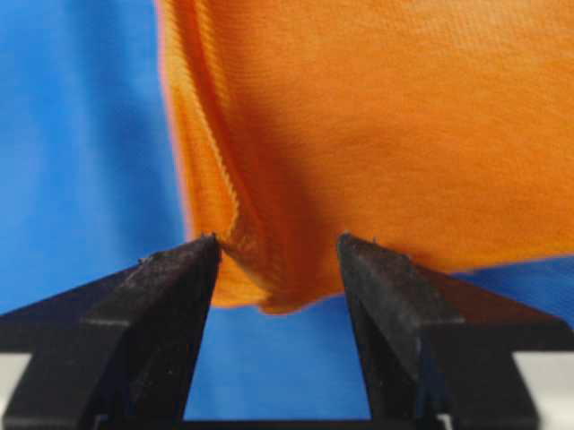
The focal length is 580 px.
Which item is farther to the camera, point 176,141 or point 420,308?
point 176,141

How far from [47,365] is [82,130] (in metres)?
0.158

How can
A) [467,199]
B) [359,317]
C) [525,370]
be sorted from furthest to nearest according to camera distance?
[467,199]
[359,317]
[525,370]

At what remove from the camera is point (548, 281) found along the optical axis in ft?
0.636

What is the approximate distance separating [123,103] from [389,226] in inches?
4.29

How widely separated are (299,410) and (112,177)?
0.109 metres

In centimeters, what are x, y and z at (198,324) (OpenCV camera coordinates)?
(-2.0, 2.3, 13.5)

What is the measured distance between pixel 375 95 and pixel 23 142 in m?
0.134

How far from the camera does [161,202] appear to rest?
21.6 centimetres

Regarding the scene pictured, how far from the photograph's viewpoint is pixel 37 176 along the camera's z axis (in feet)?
0.731

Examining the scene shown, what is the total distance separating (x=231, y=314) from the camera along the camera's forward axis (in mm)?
211

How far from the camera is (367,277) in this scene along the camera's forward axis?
0.383 feet

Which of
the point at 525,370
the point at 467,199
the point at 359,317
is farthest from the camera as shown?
the point at 467,199

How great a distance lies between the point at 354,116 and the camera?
19.9 cm

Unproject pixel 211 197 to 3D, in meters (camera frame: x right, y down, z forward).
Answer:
(-0.025, -0.009, 0.199)

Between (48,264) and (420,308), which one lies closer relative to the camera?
(420,308)

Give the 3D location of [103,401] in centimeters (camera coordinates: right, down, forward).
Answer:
(-2.5, 2.5, 8.0)

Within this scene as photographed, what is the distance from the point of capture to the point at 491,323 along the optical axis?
0.281 ft

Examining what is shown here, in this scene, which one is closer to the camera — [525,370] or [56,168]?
[525,370]

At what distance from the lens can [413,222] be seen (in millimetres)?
190

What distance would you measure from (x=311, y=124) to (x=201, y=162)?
1.58 inches

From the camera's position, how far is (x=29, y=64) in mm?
225

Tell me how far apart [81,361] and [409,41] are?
162 millimetres
